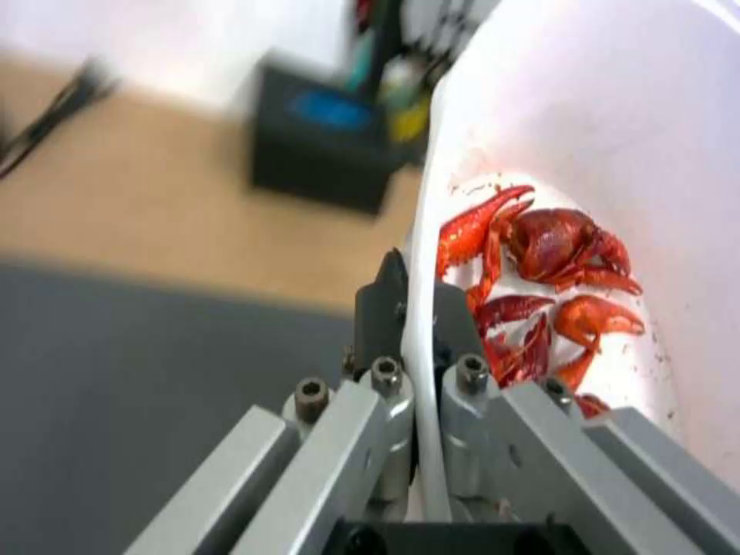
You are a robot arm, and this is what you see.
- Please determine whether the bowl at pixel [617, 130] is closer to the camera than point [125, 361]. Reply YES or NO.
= YES.
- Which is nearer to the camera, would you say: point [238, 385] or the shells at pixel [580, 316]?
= shells at pixel [580, 316]
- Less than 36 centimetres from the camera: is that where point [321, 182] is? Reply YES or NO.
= NO.
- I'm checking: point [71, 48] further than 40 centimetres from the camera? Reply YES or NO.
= YES.
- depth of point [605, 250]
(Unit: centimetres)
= 21.4
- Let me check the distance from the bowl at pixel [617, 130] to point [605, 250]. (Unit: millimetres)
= 50
